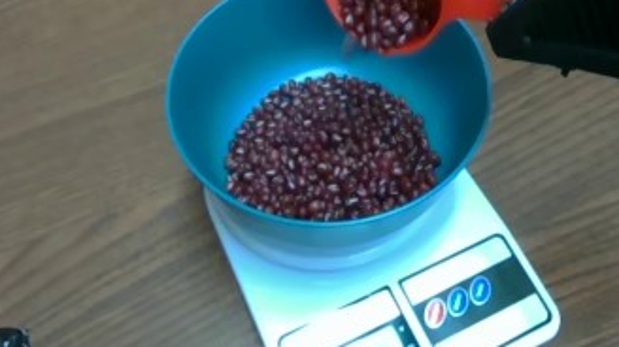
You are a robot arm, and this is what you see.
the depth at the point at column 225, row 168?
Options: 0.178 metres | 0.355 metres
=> 0.355 metres
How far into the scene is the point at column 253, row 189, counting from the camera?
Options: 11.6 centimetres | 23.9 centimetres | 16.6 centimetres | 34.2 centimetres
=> 34.2 centimetres
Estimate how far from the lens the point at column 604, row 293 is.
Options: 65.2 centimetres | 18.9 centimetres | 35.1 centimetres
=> 35.1 centimetres
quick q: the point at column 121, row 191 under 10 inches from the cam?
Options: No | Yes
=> No
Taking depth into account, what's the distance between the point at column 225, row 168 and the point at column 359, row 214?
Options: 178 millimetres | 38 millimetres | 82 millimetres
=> 82 millimetres
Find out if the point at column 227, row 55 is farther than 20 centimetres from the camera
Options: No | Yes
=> Yes
